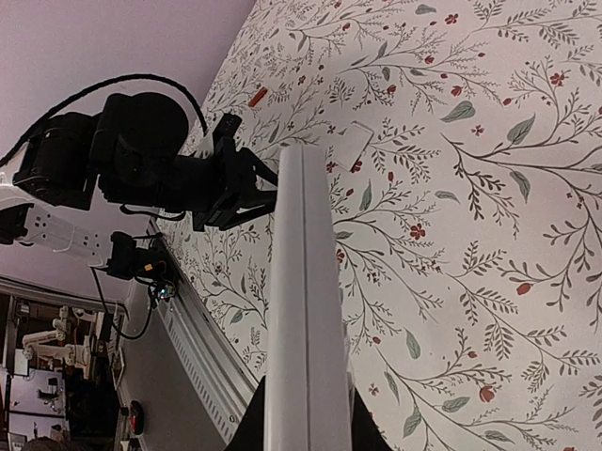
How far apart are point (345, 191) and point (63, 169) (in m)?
0.272

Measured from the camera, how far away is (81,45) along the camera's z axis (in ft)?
1.786

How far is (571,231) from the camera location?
167 millimetres

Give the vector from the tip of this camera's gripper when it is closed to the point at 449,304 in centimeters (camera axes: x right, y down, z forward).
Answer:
(11.1, 0.9, 13.1)

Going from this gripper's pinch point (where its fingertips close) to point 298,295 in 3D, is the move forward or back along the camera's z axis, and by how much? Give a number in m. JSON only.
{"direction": "back", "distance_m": 0.025}

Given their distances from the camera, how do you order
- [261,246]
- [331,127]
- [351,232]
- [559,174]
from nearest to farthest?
[559,174] → [351,232] → [331,127] → [261,246]

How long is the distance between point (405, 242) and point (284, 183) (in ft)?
0.651

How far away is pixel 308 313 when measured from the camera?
6.5 centimetres

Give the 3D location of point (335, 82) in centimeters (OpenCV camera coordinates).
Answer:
(4.2, -18.3, 38.5)

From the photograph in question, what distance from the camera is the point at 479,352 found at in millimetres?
197

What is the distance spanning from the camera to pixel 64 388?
2.676 m

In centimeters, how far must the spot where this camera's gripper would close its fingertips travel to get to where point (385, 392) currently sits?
18.7

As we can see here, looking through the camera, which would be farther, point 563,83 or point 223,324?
point 223,324

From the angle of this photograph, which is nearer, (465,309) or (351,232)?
(465,309)

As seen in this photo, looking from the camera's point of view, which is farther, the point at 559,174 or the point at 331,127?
the point at 331,127

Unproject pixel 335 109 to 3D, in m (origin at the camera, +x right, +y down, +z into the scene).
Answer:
(0.039, -0.140, 0.373)

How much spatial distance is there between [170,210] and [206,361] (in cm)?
26.8

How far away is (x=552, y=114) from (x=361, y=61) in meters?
0.240

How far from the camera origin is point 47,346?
1.033 metres

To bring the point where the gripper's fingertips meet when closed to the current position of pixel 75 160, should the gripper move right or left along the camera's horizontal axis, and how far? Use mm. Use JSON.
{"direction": "left", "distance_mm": 197}

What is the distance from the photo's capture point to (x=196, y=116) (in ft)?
2.505

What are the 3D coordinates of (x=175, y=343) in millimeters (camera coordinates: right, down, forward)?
(-238, 222, 540)

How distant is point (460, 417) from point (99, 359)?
1.510m

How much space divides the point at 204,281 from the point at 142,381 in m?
0.390

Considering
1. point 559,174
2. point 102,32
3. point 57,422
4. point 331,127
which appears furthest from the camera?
point 57,422

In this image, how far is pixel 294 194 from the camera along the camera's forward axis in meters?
0.090

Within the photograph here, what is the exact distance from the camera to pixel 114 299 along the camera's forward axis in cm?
82.5
